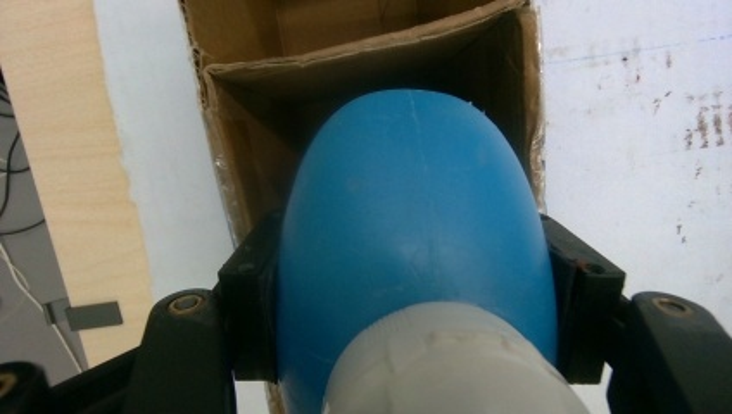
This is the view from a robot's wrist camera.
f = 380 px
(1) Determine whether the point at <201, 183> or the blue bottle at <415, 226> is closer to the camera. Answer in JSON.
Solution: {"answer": "blue bottle at <415, 226>"}
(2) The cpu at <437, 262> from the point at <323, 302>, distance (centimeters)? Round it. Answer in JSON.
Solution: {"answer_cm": null}
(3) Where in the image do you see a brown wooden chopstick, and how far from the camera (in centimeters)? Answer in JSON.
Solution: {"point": null, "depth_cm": null}
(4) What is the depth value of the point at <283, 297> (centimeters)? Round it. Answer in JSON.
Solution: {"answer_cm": 8}
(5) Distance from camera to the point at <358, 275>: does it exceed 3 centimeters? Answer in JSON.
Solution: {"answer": true}
